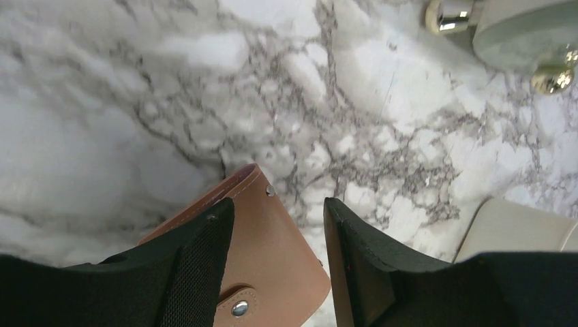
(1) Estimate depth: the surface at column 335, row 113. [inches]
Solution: 7.3 in
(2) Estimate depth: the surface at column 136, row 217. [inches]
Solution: 5.4 in
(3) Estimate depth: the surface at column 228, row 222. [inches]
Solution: 5.4 in
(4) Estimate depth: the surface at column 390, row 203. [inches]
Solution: 9.5 in
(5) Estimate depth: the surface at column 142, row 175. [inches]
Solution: 5.3 in
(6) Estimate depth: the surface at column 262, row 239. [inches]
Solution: 6.3 in
